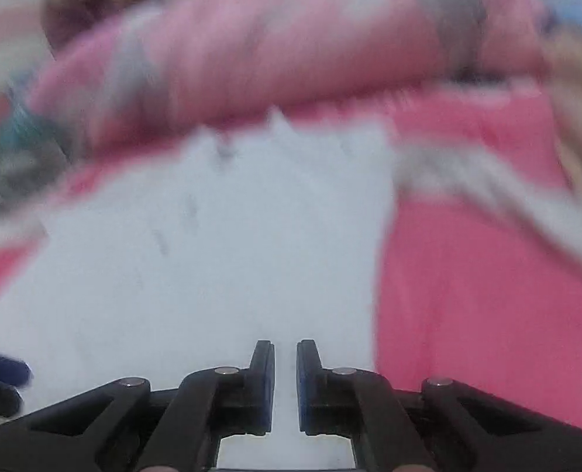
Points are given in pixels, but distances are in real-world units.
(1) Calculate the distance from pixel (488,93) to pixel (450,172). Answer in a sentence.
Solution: It comes to 37.6 centimetres.
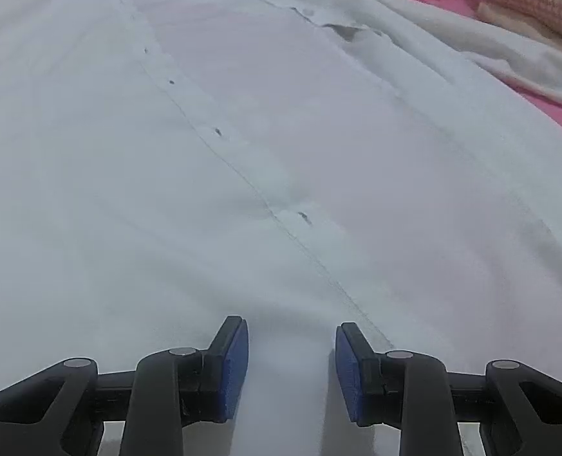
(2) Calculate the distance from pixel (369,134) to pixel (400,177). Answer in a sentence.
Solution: It comes to 4.0 centimetres.
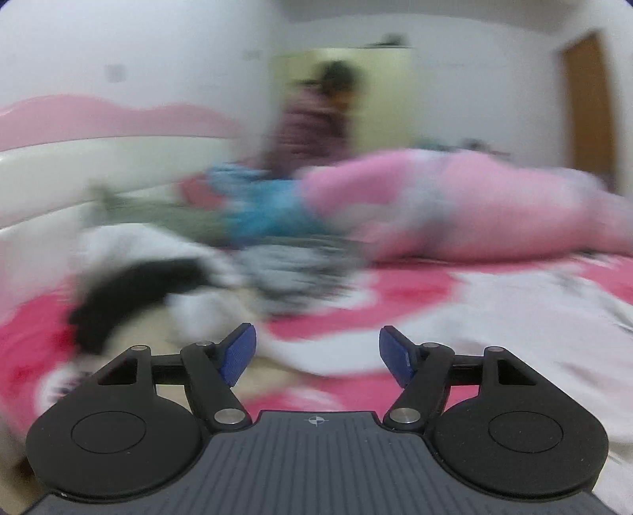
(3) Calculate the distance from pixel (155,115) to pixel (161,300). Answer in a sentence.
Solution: It comes to 91.9 centimetres.
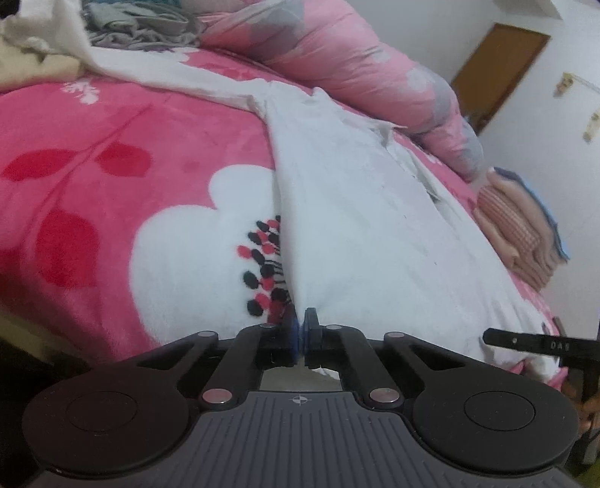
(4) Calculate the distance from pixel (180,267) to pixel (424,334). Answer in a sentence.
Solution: It comes to 17.9 centimetres.
